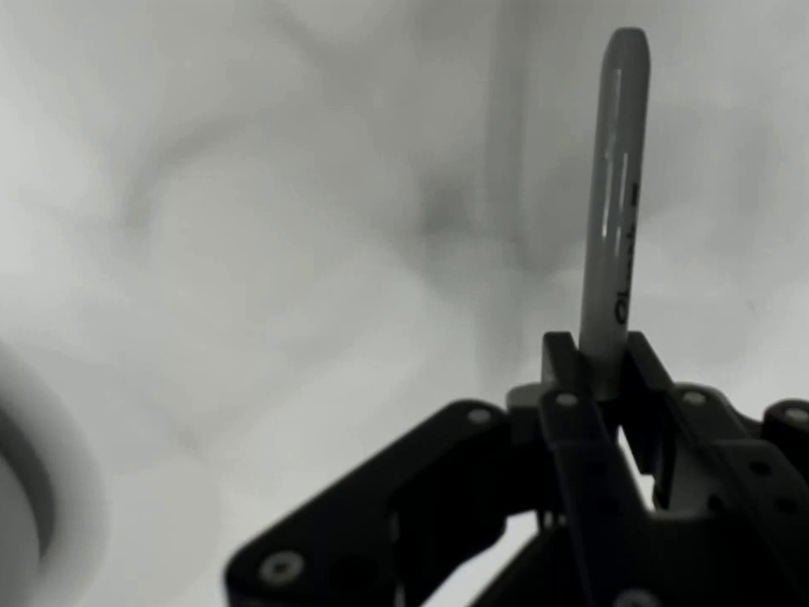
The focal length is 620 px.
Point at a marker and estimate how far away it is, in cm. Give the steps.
Position in the image: (627, 60)
Edges: (589, 212), (636, 216)
Size in the image = √((636 − 589)² + (216 − 212)²) = 47 px
Actual size ≈ 1.1 cm
Depth = focal length × actual size / size in the image = 620 × 1.1 / 47 = 14.5 cm
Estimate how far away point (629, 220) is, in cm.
14.4
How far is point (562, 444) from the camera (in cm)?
10.5
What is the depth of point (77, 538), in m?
0.281
